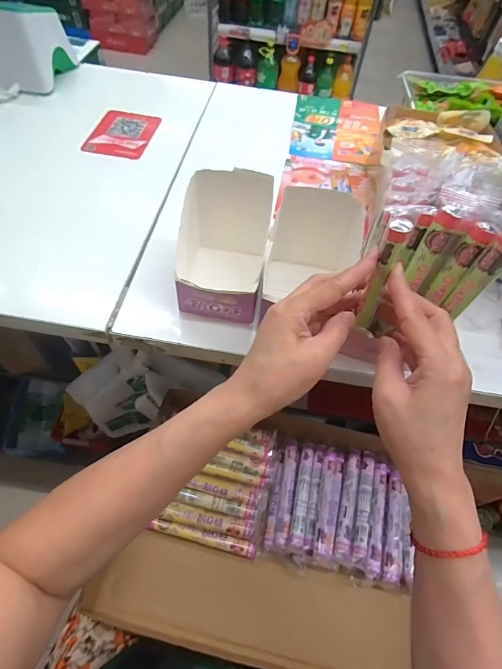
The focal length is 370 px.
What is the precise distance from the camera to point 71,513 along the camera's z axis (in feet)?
0.834

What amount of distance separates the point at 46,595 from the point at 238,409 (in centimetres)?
18.2

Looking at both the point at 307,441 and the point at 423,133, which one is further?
the point at 307,441

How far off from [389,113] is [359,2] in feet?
5.791

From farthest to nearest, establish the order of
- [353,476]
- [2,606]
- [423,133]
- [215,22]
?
1. [215,22]
2. [353,476]
3. [423,133]
4. [2,606]

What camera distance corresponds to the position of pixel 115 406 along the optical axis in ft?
2.124

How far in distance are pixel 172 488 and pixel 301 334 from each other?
5.91 inches

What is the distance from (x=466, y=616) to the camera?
0.232m

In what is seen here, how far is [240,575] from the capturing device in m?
0.465

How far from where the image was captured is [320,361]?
0.263 meters

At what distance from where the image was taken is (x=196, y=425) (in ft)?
0.856

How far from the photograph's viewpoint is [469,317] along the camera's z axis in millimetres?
427

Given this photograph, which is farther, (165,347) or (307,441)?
(307,441)

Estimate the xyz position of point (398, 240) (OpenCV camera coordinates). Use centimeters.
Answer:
(10.5, -6.7, 26.5)

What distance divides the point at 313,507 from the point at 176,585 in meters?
0.197

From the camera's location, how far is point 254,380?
26.2cm

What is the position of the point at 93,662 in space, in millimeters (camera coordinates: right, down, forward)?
(-172, 358, 405)

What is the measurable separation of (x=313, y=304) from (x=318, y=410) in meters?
0.457

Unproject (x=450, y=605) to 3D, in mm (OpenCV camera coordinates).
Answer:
(127, 173, 237)

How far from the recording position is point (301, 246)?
0.439 meters

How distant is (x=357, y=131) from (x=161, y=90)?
350 millimetres

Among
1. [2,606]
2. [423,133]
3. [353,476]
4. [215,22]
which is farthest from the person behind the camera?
[215,22]
